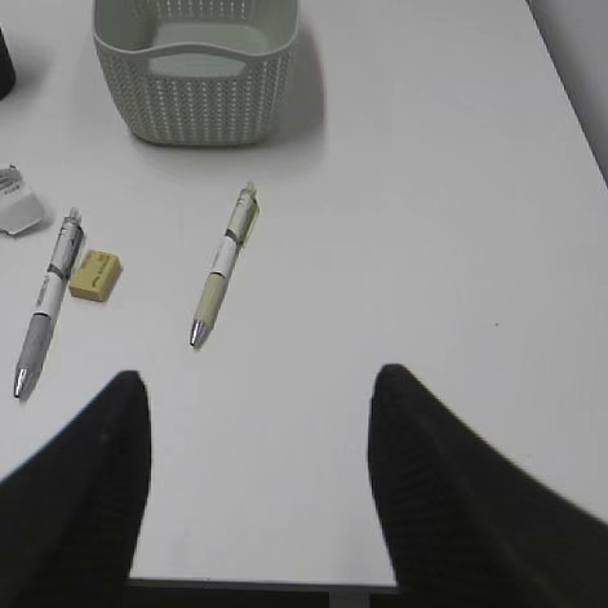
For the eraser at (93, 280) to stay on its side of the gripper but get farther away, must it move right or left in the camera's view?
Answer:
left
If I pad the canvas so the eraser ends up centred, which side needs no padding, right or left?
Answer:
right
